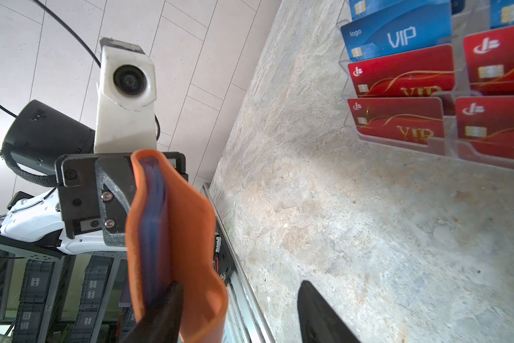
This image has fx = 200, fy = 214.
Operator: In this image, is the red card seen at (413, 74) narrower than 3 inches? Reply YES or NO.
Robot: YES.
